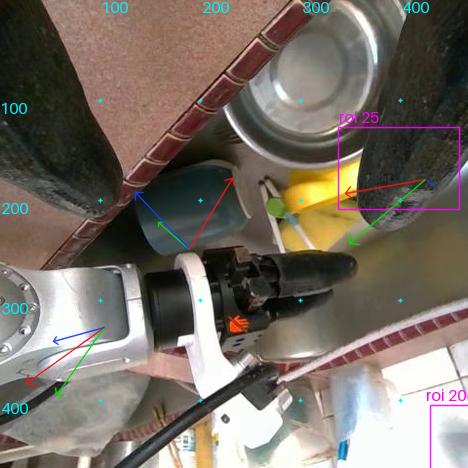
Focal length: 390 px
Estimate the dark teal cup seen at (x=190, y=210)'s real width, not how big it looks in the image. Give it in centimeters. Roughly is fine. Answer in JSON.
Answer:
{"result_cm": 9}
